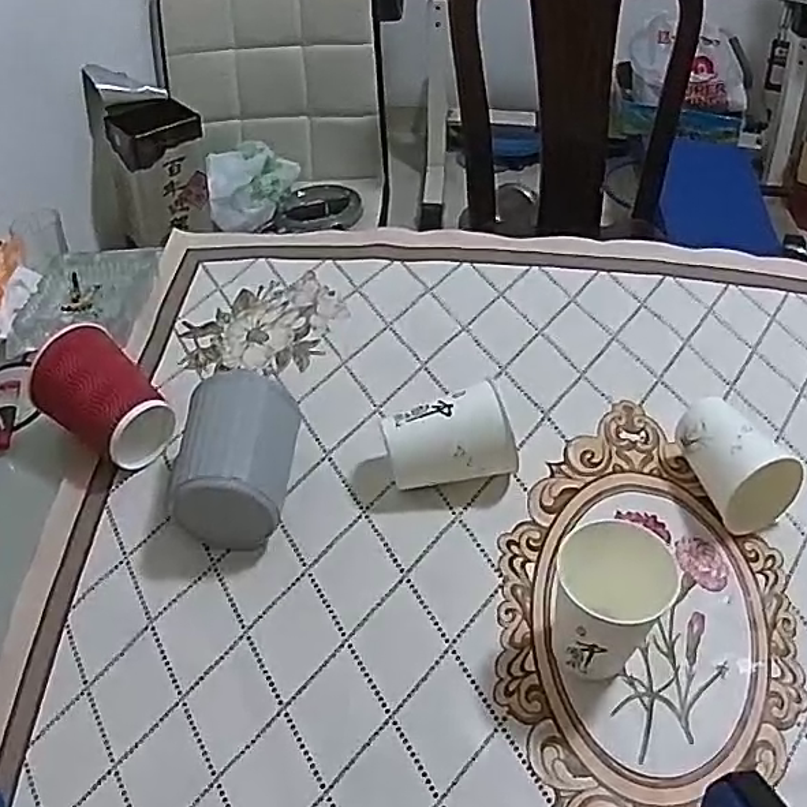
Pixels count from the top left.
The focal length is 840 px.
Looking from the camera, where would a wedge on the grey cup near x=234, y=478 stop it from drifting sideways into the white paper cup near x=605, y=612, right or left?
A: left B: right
B
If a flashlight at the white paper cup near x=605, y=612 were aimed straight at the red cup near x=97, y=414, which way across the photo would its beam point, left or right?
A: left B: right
A
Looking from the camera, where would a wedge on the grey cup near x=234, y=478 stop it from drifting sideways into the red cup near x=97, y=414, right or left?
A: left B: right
A
